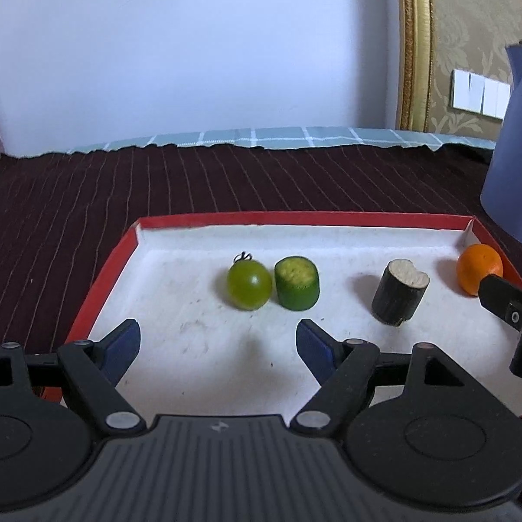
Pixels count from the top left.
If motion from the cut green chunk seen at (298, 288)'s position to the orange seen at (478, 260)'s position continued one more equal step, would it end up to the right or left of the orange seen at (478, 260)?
right
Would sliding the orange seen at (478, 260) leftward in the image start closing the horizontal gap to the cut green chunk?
yes
